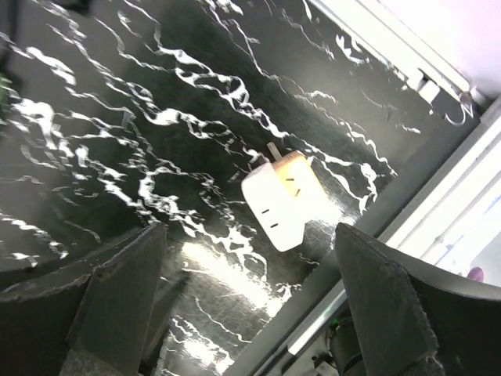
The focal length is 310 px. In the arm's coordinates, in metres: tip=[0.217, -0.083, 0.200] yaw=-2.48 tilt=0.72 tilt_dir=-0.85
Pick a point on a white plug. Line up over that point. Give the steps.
White plug: at (274, 207)
Going straight down, the gripper lands at: (256, 202)
Error right in the picture: about 0.013 m
Error up in the picture: about -0.003 m
Picture right, in the arm's axes = (cos(yaw), sin(yaw)) = (cos(-2.48), sin(-2.48)) = (-0.789, -0.614)
Picture up, in the arm's axes = (-sin(yaw), cos(yaw)) = (0.614, -0.789)
Move = error right * picture right + error up * picture up = 0.013 * (-0.789, -0.614) + (-0.003) * (0.614, -0.789) = (-0.012, -0.006) m
New position = tip + move = (0.217, -0.083) + (-0.012, -0.006) = (0.205, -0.089) m
Distance to move = sqrt((-0.012)^2 + (-0.006)^2) = 0.013 m
Lined up already (within 0.02 m)? 0.013 < 0.02, so yes
